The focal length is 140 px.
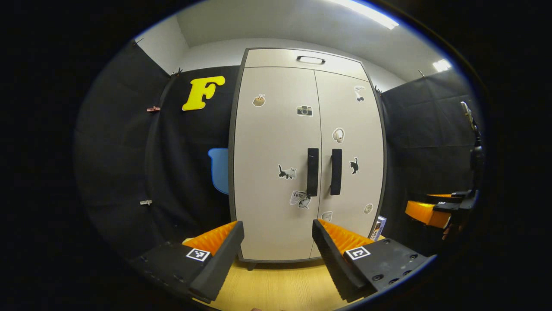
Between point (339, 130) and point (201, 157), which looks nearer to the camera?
point (339, 130)

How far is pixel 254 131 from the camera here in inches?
15.02

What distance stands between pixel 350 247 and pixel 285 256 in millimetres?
452

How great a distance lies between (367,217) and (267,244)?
1.209 ft

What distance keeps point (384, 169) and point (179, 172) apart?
1031 mm

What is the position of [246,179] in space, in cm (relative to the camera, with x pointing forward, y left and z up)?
(38.0, 8.0, -7.0)

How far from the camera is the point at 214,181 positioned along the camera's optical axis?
750 millimetres

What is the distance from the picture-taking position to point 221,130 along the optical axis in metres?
0.754

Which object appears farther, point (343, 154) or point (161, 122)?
point (161, 122)

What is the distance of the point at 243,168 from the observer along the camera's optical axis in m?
0.380

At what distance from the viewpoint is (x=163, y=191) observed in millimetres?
663

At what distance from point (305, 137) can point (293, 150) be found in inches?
2.23

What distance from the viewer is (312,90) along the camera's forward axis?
0.390m

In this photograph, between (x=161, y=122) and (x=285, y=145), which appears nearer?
(x=285, y=145)

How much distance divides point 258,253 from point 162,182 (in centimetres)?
76.0

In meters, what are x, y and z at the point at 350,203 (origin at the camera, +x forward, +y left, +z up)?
(0.375, -0.244, -0.168)

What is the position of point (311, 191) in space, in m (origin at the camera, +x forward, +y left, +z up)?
(0.348, -0.096, -0.105)

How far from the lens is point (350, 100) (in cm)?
38.9

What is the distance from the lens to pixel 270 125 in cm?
38.3

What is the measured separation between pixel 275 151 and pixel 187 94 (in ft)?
2.757

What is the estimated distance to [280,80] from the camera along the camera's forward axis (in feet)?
1.276
